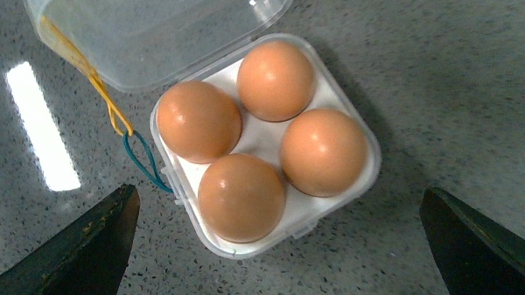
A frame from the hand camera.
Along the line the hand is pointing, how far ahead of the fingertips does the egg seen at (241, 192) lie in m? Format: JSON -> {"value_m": 0.038}
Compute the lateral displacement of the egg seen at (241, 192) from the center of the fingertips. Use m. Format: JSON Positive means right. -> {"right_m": -0.010}
